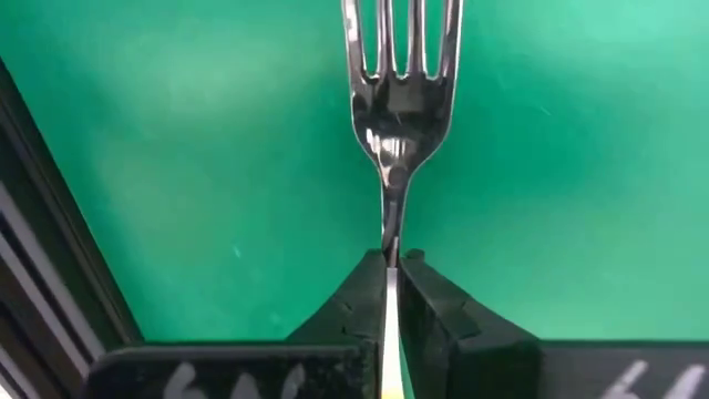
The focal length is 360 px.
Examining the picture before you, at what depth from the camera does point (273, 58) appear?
93 mm

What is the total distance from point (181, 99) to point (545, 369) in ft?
0.335

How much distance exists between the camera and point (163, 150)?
0.348 ft

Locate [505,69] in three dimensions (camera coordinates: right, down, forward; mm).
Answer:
(41, -37, 98)

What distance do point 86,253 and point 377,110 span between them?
0.366 feet

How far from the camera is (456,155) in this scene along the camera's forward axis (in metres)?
0.113

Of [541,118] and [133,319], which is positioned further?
[133,319]

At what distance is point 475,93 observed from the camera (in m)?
0.102

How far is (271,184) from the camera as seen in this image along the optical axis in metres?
0.115

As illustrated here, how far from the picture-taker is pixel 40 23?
3.40 inches

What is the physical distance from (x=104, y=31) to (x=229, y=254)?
0.076 metres

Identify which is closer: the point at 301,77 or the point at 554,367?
the point at 554,367

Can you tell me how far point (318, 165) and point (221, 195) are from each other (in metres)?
0.034

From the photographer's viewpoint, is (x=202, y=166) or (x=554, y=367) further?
(x=202, y=166)

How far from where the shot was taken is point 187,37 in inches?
3.51

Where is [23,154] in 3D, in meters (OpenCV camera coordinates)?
(-0.096, -0.014, 0.103)

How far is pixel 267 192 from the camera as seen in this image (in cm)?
11.6

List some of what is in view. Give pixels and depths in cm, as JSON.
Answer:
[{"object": "fork", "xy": [393, 101], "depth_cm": 9.3}]
